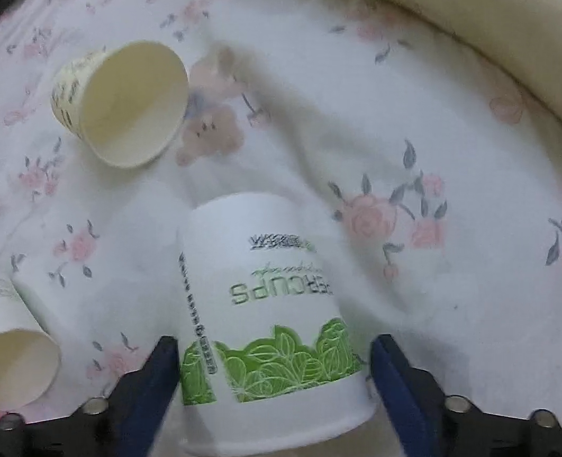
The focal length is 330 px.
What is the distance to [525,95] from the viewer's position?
122mm

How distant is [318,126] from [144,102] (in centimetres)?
9.2

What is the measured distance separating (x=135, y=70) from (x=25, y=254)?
15.5 centimetres

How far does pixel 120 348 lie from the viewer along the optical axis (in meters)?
0.15

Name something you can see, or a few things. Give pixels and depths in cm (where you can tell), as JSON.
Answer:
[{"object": "floral bed sheet", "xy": [476, 202], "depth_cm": 12.0}, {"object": "green leaf band", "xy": [276, 367]}]

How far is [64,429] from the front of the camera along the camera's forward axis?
2.26 inches

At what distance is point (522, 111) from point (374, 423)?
0.16 m

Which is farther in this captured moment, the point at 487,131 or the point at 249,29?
the point at 249,29

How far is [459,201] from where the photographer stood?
12.1 cm

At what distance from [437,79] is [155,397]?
0.18 metres

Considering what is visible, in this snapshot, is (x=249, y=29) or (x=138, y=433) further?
(x=249, y=29)

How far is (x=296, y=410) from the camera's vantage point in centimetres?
7.7

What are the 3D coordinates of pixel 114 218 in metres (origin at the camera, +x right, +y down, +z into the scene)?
(-0.097, -0.007, 0.173)

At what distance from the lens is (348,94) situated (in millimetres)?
143

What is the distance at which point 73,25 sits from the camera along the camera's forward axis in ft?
0.77

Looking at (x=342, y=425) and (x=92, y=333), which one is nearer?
(x=342, y=425)

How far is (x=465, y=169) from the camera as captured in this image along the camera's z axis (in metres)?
0.12

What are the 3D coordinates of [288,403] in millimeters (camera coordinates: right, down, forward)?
(2, 46, 77)
